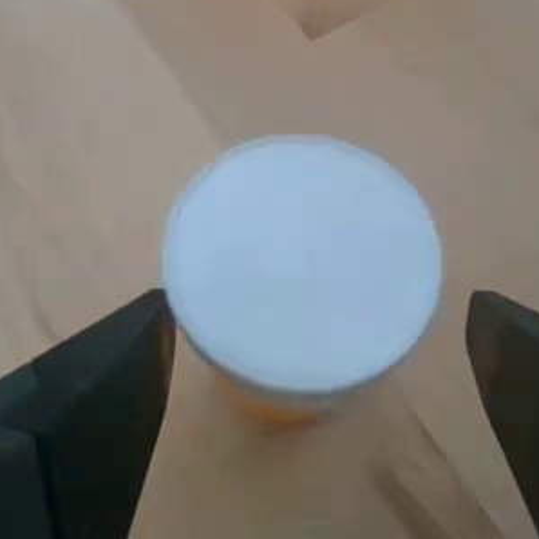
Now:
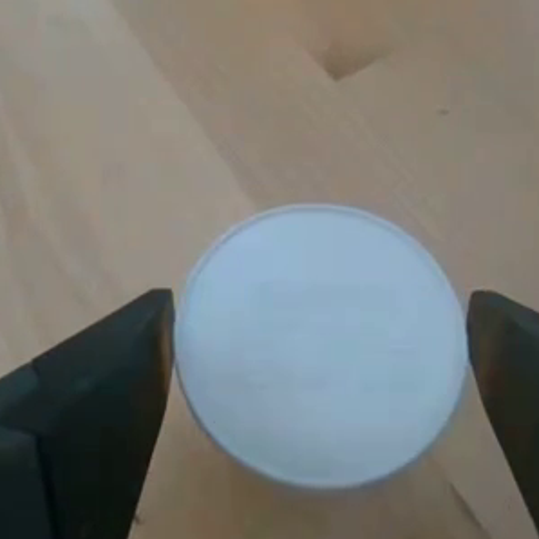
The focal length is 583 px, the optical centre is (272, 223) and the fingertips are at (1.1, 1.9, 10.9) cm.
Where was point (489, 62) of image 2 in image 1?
[461, 24]
